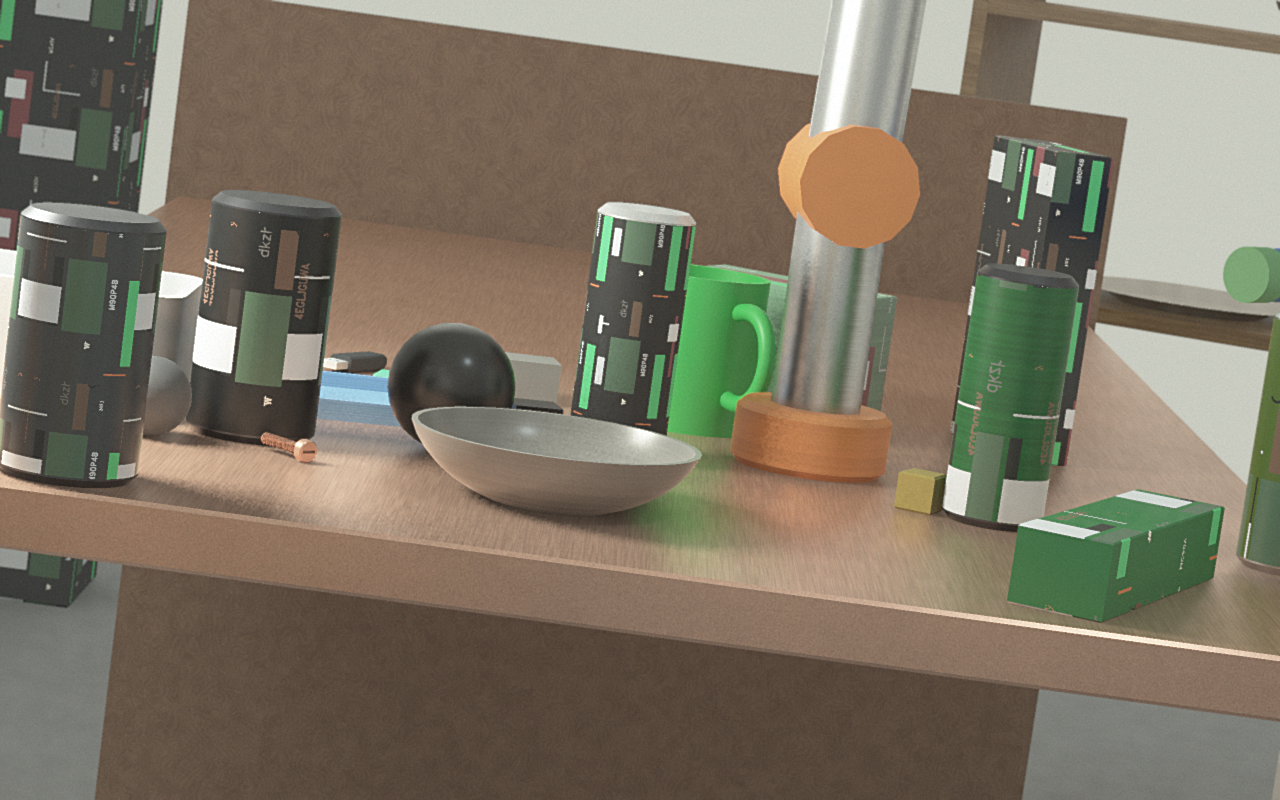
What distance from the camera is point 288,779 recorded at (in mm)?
3035

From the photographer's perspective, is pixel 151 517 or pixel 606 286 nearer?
pixel 151 517

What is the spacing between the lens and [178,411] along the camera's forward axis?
1.742 meters

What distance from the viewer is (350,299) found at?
7.934 feet

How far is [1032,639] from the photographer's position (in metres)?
1.581

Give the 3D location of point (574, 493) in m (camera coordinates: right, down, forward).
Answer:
(-0.031, 0.044, 1.665)

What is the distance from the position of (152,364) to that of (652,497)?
0.852ft

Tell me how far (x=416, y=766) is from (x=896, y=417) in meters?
0.954

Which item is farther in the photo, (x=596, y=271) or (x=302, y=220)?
(x=596, y=271)

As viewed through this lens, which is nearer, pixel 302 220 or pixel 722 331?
pixel 302 220

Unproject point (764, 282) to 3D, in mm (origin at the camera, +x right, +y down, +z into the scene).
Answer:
(72, -68, 2021)

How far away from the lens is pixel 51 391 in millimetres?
1579

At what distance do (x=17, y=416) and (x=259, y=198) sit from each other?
0.232 meters

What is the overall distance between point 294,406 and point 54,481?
210 millimetres

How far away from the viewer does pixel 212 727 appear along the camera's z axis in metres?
3.029

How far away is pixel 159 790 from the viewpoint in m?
3.037

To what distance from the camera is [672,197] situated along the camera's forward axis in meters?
2.962
